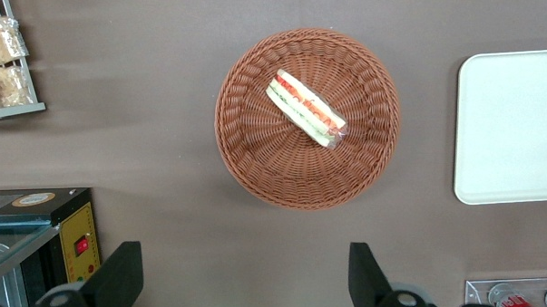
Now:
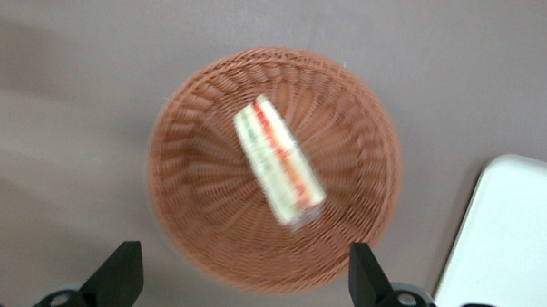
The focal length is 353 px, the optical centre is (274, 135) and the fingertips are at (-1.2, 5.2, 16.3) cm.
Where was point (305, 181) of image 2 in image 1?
[330, 115]
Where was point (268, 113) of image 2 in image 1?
[289, 80]
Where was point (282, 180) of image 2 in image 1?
[314, 119]
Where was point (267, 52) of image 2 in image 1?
[274, 38]
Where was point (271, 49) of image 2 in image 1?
[276, 35]
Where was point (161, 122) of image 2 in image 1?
[218, 111]
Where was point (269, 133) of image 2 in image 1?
[295, 92]
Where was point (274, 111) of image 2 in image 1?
[292, 77]
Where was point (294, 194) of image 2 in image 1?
[325, 125]
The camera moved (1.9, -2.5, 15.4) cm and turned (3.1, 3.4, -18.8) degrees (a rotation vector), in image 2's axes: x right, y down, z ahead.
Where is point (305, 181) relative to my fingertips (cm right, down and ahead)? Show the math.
In image 1: (330, 115)
Lens distortion: small
Corrected for the turn = (330, 115) rotated by (-3.1, -3.4, 18.8) degrees = (309, 149)
Shift in y = 149 - 181 = -32 px
Pixels from centre = 149 - 135 = 14 px
Depth = (focal length * move down - pixels from centre * move ahead) / shift = (353 * (-2.5) - 14 * 15.4) / (-32) = (-882.5 - 215.6) / (-32) = -1098.1 / (-32) = 34.3 cm
Right of the camera = (x - centre x) * depth / focal length = (305 - 274) * 34.3 / 353 = 3.0 cm
Down from the camera = (y - centre y) * depth / focal length = (181 - 135) * 34.3 / 353 = 4.5 cm
From the fingertips = (right, down, depth) - fingertips = (3.0, 4.5, 34.3) - (-1.2, 5.2, 16.3) = (4.2, -0.7, 18.0) cm
Between the fingers? no
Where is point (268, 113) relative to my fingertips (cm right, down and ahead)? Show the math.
In image 1: (289, 80)
Lens distortion: small
Corrected for the turn = (289, 80) rotated by (-3.1, -3.4, 18.8) degrees = (282, 103)
Shift in x = 282 - 268 = 14 px
Pixels from centre = 282 - 274 = 8 px
Depth = (focal length * move right - pixels from centre * move ahead) / shift = (353 * 1.9 - 8 * 15.4) / 14 = (670.7 - 123.2) / 14 = 547.5 / 14 = 39.1 cm
Right of the camera = (x - centre x) * depth / focal length = (268 - 274) * 39.1 / 353 = -0.7 cm
Down from the camera = (y - centre y) * depth / focal length = (113 - 135) * 39.1 / 353 = -2.4 cm
From the fingertips = (right, down, depth) - fingertips = (-0.7, -2.4, 39.1) - (-1.2, 5.2, 16.3) = (0.5, -7.6, 22.8) cm
Between the fingers? no
